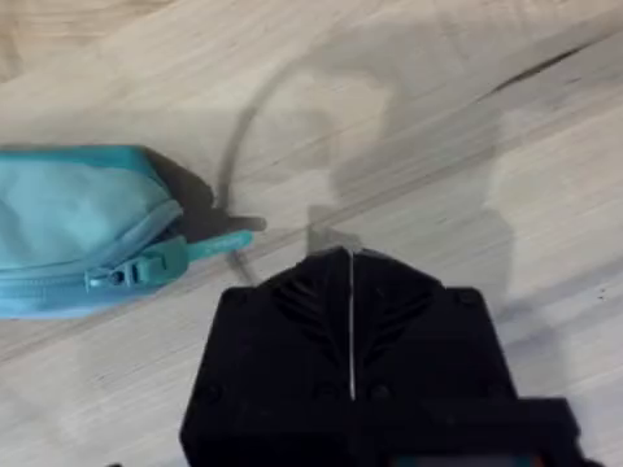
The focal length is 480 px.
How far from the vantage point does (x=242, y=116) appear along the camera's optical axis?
25.0 centimetres

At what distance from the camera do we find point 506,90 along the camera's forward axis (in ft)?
0.769

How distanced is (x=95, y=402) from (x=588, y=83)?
325 millimetres

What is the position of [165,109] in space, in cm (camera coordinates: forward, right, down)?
(25.3, -7.6, -6.5)

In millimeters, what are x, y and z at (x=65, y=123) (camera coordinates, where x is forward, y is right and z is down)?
(259, -129, -58)

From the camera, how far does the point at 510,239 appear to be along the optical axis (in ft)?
0.816

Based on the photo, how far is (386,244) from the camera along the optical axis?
0.256 metres

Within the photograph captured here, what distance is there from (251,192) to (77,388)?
15.6 centimetres

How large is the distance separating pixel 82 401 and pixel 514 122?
0.950 ft

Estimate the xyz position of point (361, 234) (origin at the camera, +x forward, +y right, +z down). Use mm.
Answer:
(256, 27, 0)

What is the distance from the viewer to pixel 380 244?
25.6 cm

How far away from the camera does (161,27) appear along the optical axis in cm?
24.5

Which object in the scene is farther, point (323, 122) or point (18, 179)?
point (323, 122)

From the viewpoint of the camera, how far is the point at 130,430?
0.291 metres

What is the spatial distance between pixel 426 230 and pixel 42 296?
0.581 feet

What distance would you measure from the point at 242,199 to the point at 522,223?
0.495 feet

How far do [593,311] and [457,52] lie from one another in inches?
6.27

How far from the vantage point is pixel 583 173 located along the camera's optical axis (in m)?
0.238

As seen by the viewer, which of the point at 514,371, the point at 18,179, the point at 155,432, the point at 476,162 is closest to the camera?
the point at 18,179

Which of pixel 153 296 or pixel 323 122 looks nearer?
pixel 323 122

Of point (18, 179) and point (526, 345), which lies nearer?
point (18, 179)

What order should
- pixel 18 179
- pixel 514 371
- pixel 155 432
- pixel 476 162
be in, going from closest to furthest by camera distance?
1. pixel 18 179
2. pixel 476 162
3. pixel 514 371
4. pixel 155 432

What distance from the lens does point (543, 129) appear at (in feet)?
0.775
